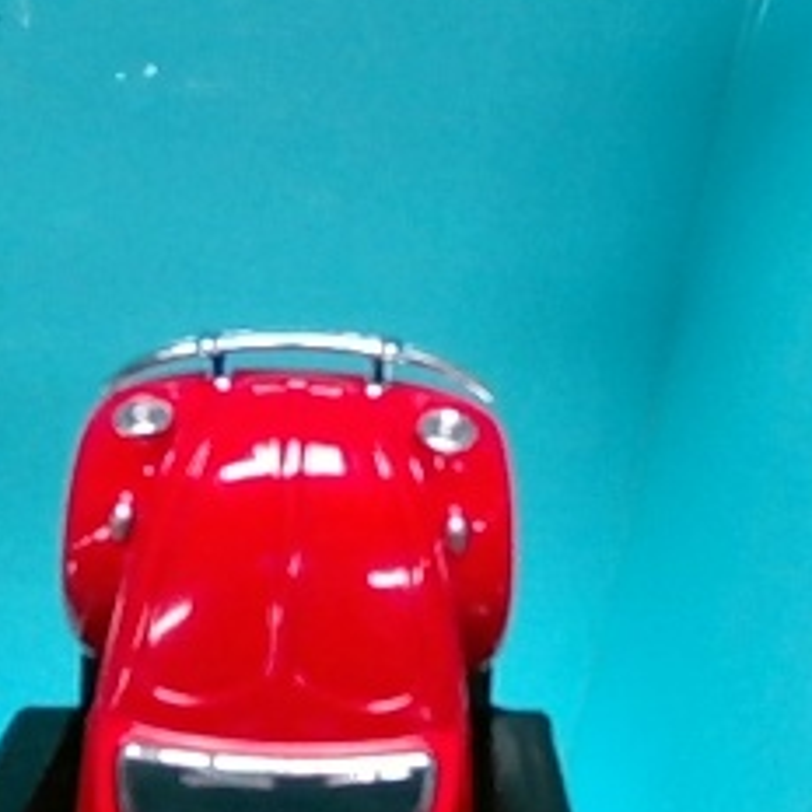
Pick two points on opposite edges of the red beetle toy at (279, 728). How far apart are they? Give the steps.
True size ≈ 3.4 cm
Edge pixels: (87, 727), (469, 729)
Apparent size = √((469 − 87)² + (729 − 727)²) = 382 px
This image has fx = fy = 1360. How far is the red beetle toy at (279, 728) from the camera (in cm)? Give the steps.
Depth = focal length × true size ÷ apparent size = 1360 × 3.4 ÷ 382 = 12.1 cm
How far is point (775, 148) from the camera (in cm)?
23.4
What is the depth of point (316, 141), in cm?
24.5
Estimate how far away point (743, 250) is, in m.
0.24
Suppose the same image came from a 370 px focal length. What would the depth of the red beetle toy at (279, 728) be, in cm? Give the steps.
Depth = focal length × true size ÷ apparent size = 370 × 3.4 ÷ 382 = 3.3 cm
